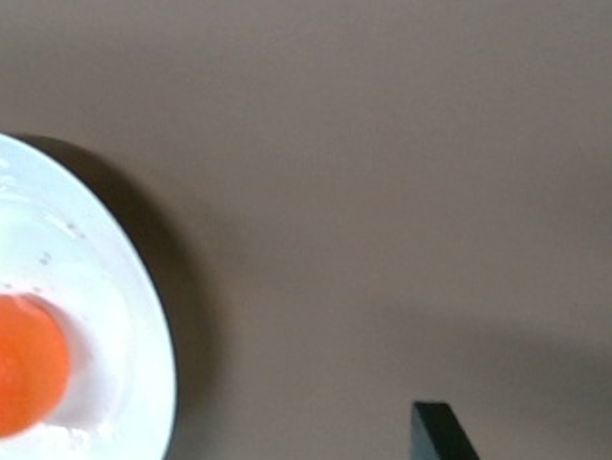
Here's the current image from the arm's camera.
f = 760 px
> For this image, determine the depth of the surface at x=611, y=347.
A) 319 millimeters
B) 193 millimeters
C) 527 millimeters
A) 319 millimeters
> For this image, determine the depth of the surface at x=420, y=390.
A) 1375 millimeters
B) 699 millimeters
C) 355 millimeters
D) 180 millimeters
C) 355 millimeters
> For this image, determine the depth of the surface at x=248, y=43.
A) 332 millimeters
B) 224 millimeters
A) 332 millimeters
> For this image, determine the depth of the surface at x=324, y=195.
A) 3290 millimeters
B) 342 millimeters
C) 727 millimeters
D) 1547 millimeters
B) 342 millimeters
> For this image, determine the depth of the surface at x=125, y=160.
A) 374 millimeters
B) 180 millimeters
A) 374 millimeters
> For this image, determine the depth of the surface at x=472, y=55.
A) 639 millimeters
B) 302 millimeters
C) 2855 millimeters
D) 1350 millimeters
B) 302 millimeters
